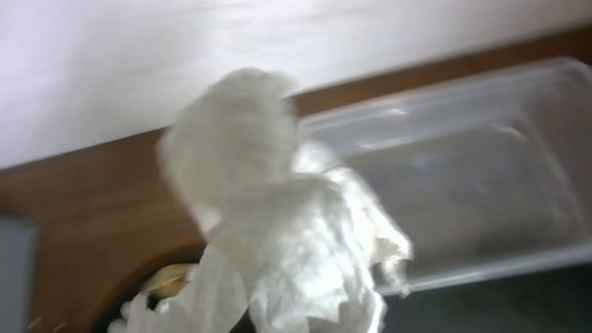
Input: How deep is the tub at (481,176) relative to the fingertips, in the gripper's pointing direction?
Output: About 256 millimeters.
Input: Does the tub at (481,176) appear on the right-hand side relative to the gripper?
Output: yep
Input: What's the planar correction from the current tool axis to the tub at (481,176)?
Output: Right: 228 millimeters and down: 92 millimeters.
